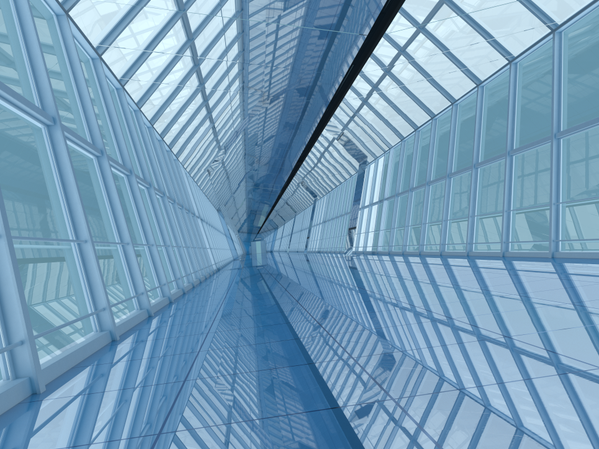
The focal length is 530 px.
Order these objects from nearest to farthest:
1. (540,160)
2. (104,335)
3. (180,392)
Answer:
(180,392) < (104,335) < (540,160)

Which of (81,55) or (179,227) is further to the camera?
(81,55)

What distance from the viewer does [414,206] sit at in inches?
1414

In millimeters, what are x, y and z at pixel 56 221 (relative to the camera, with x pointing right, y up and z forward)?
(-10378, 180, 23599)

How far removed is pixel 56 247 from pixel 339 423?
75.8 feet

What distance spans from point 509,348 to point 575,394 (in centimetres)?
94

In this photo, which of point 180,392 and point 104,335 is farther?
point 104,335

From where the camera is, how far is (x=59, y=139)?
567cm

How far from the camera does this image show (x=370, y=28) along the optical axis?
720 cm

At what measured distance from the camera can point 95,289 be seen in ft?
18.6

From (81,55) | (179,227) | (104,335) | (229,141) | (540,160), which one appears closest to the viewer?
(104,335)

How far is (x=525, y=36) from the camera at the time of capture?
33.7ft

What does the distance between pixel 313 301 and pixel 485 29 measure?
5.57m

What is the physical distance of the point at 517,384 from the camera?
2679mm

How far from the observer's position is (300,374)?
3.36 meters

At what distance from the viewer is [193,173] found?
950 inches

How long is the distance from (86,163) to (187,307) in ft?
57.3

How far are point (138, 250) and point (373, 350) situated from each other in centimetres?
1557

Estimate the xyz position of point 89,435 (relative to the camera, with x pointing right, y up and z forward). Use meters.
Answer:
(-0.91, -0.86, 2.68)

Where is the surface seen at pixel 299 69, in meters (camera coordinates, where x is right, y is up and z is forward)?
(0.00, 2.75, 9.29)

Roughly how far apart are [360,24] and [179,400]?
5596 millimetres

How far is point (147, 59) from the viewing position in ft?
31.4

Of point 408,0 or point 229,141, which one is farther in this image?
point 229,141
